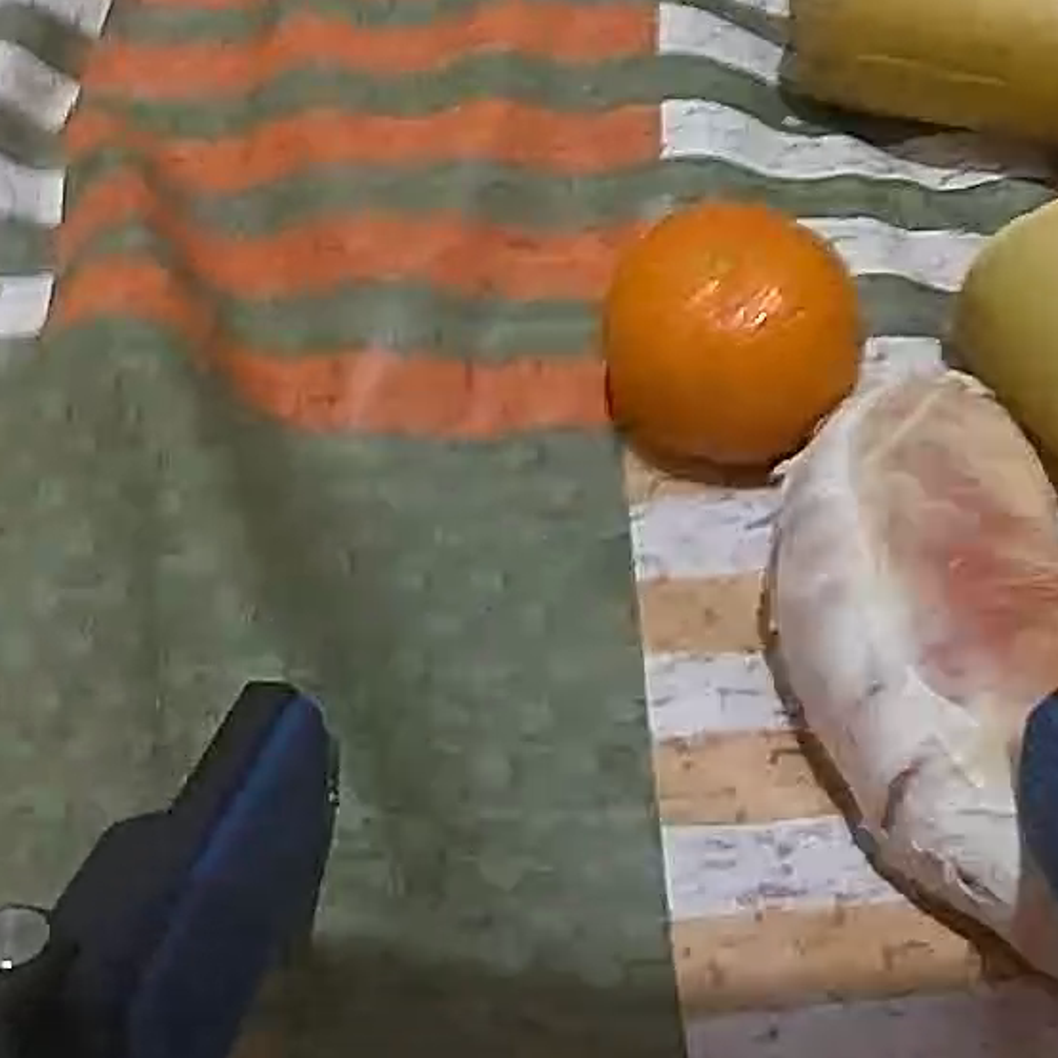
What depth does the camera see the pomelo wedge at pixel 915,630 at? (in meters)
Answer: Approximately 0.133 meters.
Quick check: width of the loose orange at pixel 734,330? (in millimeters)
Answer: Looks like 35 millimeters.
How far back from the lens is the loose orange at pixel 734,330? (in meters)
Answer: 0.154 meters or so.
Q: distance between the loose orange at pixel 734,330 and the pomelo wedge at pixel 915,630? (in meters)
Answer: Best guess: 0.046 meters.
